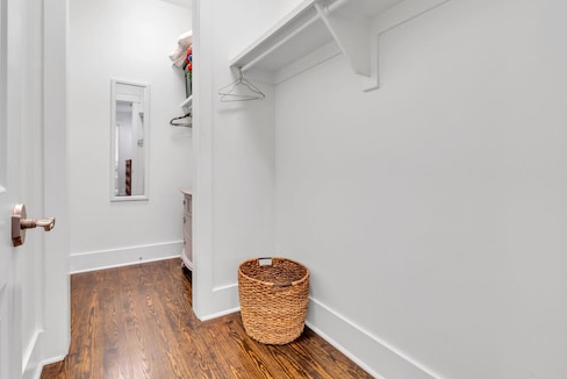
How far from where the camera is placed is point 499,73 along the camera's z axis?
0.94 metres

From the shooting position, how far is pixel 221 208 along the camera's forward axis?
1822 mm

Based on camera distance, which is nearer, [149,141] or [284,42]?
[284,42]

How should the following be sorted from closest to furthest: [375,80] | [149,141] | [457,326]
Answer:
1. [457,326]
2. [375,80]
3. [149,141]

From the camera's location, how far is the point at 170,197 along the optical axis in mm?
2904

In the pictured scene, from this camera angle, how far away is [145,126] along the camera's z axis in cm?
273

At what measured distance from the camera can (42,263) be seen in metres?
1.34

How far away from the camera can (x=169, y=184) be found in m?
2.90

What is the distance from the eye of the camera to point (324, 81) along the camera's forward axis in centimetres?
157

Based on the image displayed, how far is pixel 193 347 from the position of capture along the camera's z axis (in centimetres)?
151

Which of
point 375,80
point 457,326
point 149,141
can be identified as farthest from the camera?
point 149,141

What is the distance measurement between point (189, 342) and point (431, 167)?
4.67 ft

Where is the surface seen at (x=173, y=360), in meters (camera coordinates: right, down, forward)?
(-0.52, 0.80, 1.40)

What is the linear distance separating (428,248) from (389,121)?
0.53 metres

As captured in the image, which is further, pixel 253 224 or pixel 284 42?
pixel 253 224

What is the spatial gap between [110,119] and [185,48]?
96cm

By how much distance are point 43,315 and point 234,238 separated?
101 cm

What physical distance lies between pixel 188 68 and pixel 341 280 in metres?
2.17

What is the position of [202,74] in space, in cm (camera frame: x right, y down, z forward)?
(-49, -70, 171)

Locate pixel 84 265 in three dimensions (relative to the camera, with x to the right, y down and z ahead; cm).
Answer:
(-173, 65, 247)

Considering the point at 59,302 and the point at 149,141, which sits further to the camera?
the point at 149,141

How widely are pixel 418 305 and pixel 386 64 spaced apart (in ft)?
3.23

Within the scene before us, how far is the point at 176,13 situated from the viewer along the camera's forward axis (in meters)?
2.81
